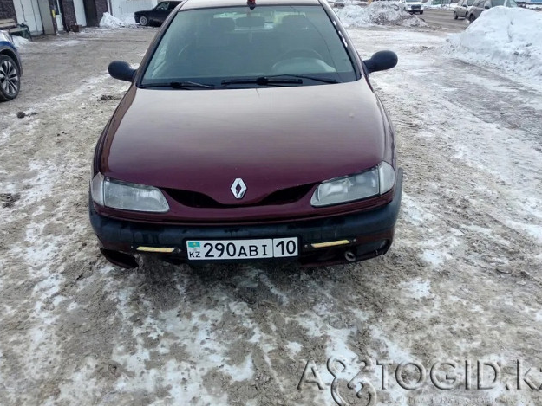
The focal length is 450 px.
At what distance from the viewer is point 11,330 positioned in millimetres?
2323

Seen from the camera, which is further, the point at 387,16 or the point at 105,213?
the point at 387,16

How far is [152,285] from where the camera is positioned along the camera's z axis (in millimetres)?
2663

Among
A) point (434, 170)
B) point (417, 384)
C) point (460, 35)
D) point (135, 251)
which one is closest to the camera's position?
point (417, 384)

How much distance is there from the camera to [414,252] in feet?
9.50

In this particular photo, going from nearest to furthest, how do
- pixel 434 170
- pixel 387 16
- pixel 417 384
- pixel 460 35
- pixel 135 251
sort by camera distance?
1. pixel 417 384
2. pixel 135 251
3. pixel 434 170
4. pixel 460 35
5. pixel 387 16

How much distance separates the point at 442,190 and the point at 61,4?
65.7 feet

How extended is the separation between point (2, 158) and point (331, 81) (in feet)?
11.6

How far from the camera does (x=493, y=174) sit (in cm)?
395

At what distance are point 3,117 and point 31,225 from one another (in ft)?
11.4

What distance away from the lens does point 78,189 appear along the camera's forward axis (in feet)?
12.8

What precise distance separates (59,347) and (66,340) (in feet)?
0.16

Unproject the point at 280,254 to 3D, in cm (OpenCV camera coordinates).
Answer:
(5, 25, 221)

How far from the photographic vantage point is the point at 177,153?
7.57ft

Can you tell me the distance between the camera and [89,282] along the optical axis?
2.71m

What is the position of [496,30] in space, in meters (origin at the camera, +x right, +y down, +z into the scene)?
(5.40, -4.13, 10.72)

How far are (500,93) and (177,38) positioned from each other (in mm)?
5424

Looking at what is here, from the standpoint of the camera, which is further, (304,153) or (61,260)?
(61,260)

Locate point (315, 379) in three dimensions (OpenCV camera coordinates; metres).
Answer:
(0.20, 0.79, 2.00)

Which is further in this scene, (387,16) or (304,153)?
(387,16)

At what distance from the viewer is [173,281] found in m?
2.69

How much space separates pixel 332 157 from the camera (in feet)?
7.32

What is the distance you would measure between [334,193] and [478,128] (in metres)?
3.73
